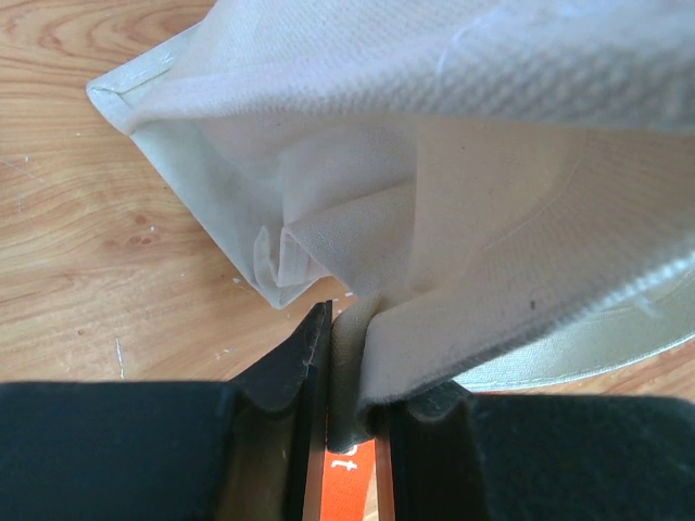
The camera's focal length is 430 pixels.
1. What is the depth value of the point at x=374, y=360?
9.3 centimeters
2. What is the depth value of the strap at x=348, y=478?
26.6 centimeters
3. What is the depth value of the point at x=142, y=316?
22.1 centimeters
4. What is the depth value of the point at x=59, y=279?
20.6 centimeters
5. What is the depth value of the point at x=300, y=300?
25.3 centimeters
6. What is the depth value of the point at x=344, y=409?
10.5 centimeters
